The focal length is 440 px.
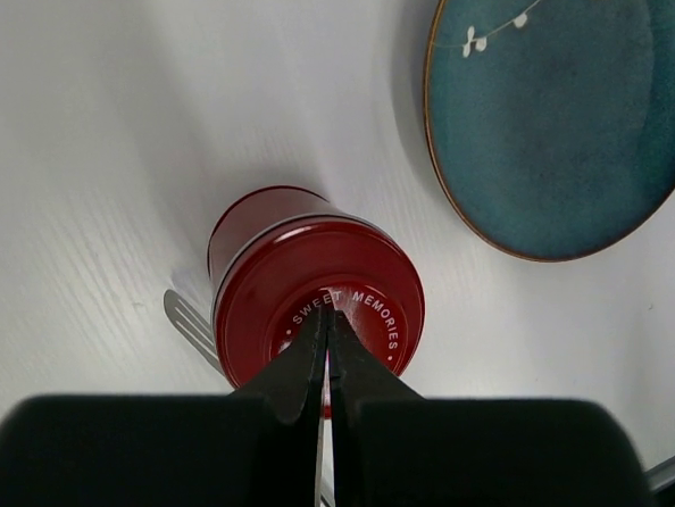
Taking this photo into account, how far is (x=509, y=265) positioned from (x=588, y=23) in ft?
0.518

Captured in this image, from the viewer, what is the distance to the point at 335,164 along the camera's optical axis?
0.846 ft

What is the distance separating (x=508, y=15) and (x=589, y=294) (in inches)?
8.50

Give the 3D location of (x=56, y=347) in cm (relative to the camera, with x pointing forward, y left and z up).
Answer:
(24.0, 15.5, -5.2)

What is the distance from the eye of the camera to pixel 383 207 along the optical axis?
0.899 ft

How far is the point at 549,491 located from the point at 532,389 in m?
0.368

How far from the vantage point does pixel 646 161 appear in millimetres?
299

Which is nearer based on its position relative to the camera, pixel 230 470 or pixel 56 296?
pixel 230 470

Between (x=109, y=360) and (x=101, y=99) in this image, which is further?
(x=109, y=360)

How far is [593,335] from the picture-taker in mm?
358

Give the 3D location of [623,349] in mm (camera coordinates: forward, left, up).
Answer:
(373, -244, -82)

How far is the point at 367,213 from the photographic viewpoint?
272 mm

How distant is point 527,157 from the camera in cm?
28.3

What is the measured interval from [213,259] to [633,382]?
382 millimetres

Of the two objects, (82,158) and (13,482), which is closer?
(13,482)

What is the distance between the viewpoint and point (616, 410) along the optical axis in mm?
394

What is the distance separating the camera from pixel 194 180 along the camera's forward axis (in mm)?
238

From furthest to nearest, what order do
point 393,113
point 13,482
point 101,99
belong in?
point 393,113 → point 101,99 → point 13,482

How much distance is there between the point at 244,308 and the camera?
0.471 feet

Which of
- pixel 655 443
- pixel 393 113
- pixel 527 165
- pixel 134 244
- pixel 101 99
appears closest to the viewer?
pixel 101 99

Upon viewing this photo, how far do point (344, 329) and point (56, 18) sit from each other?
200 mm

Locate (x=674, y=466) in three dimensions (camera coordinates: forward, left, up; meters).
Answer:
(0.442, -0.342, -0.216)

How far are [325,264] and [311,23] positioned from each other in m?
0.154
